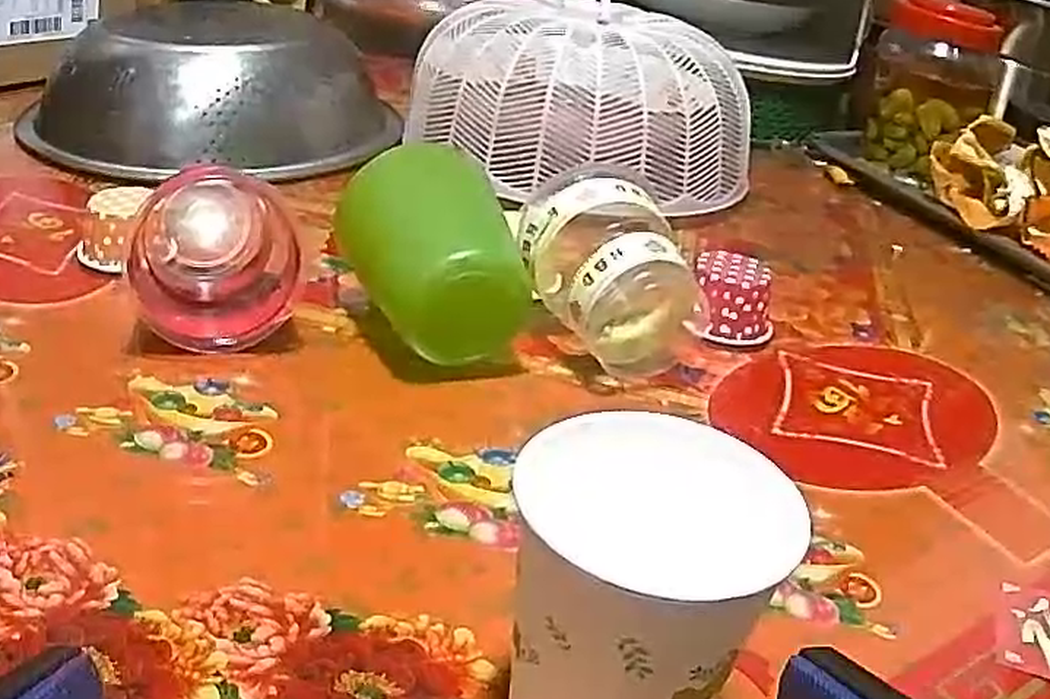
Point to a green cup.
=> column 432, row 253
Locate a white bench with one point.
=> not found
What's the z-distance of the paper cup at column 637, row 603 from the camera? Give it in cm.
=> roughly 22.3cm
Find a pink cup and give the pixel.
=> column 213, row 260
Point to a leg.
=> not in view
